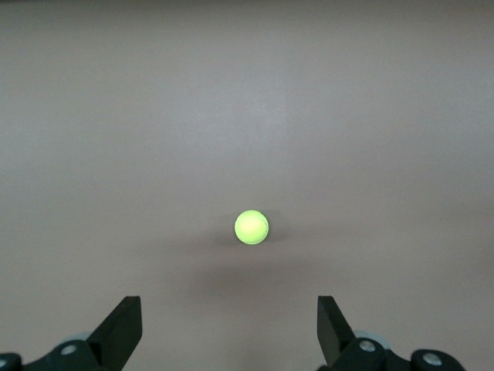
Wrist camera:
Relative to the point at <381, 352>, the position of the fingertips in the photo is higher.
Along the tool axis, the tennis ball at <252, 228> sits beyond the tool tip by 38.3 centimetres.
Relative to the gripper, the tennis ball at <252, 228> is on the right.
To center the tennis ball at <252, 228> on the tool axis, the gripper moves 1.4 centimetres right and 4.4 centimetres down.
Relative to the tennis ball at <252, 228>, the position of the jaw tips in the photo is lower.
